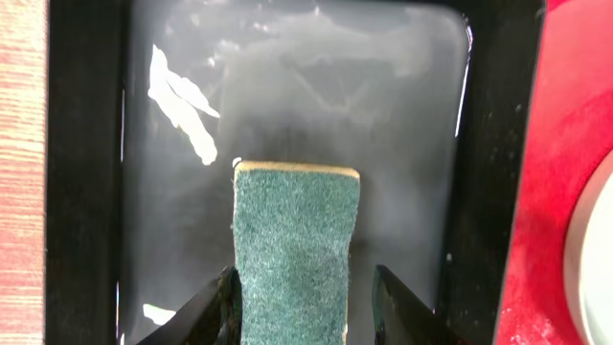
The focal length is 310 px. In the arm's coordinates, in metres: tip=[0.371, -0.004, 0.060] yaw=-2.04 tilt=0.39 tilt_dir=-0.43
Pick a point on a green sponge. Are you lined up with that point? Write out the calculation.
Green sponge: at (297, 199)
Going straight down, the gripper lands at: (306, 244)
Error right in the image ~ -0.004 m
Error up in the image ~ 0.019 m
Image right, in the arm's axes = (cos(yaw), sin(yaw)) = (cos(-2.04), sin(-2.04)) = (-0.452, -0.892)
Image up, in the arm's axes = (-sin(yaw), cos(yaw)) = (0.892, -0.452)
Move = error right * image right + error up * image up = -0.004 * (-0.452, -0.892) + 0.019 * (0.892, -0.452) = (0.019, -0.005) m
New position = tip + move = (0.371, -0.004) + (0.019, -0.005) = (0.390, -0.009) m
Length of the move = sqrt(0.019**2 + (-0.005)**2) = 0.01965 m
Lined up (within 0.02 m)? 0.01965 < 0.02, so yes
